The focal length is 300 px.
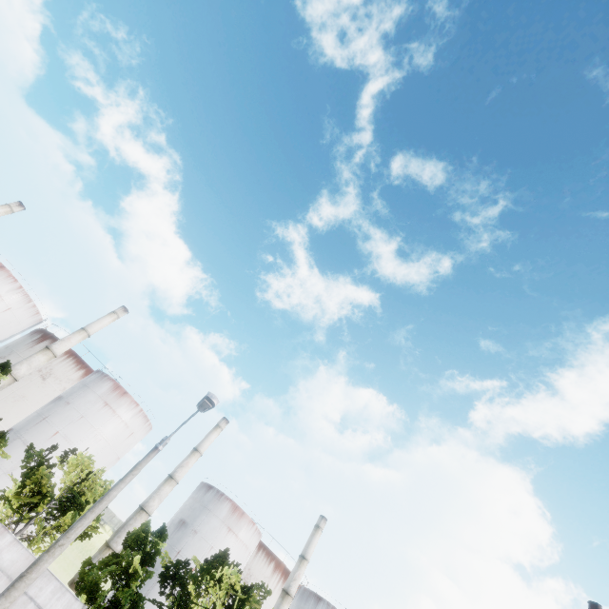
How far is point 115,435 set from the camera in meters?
42.6

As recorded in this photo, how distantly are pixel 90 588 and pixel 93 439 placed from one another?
28301mm

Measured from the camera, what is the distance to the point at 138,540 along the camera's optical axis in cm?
2030

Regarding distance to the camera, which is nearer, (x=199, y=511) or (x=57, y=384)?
(x=199, y=511)

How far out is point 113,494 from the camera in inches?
364

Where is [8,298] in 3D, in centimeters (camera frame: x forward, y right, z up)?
(4331, -4216, 88)

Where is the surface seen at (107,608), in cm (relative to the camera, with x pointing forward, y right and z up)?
(1811, -1174, -1808)

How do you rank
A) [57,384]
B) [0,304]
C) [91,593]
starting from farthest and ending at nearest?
[57,384] > [0,304] > [91,593]

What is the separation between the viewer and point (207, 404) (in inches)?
385

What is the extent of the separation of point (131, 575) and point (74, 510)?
5368mm

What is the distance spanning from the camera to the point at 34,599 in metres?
13.7

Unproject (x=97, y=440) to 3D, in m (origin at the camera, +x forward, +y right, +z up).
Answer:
(40.84, -27.76, -18.19)

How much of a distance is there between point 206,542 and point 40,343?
66.0 metres

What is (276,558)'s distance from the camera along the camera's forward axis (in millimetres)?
77062

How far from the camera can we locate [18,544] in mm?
14156

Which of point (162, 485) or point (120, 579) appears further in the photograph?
point (162, 485)

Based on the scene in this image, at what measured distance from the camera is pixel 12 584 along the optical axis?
7.52 metres

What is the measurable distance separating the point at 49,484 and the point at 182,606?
1435 cm

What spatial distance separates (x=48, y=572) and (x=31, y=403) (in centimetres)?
7167

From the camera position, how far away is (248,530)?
45.2 metres

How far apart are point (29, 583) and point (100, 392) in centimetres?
4232

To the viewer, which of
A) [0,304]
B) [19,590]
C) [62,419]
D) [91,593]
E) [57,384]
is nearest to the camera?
[19,590]

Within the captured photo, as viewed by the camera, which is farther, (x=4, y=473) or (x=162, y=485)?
(x=162, y=485)
